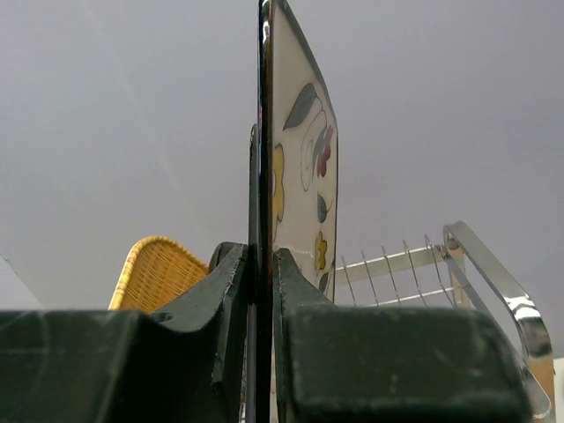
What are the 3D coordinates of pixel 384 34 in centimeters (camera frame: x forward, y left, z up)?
(45.3, -14.4, 23.8)

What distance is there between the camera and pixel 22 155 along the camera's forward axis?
565 millimetres

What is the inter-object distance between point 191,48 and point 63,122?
24.1 centimetres

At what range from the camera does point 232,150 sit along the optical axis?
1.786ft

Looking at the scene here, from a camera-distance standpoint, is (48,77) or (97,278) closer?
(48,77)

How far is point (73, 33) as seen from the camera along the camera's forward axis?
47.7 centimetres

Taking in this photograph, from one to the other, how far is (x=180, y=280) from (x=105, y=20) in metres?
0.370

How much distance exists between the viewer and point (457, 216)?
0.561 metres

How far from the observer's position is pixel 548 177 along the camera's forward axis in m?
0.521

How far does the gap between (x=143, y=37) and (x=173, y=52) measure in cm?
4.4

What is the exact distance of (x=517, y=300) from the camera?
299 millimetres

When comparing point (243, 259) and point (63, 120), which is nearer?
point (243, 259)

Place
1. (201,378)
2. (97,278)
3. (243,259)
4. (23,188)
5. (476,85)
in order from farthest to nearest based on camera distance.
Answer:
(97,278) > (23,188) > (476,85) > (243,259) > (201,378)

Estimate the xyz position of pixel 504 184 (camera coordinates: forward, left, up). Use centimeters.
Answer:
(53.2, -35.5, 4.7)

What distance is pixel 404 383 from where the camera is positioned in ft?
0.098

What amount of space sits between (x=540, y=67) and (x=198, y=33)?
460 mm

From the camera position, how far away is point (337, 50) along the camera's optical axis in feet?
1.530
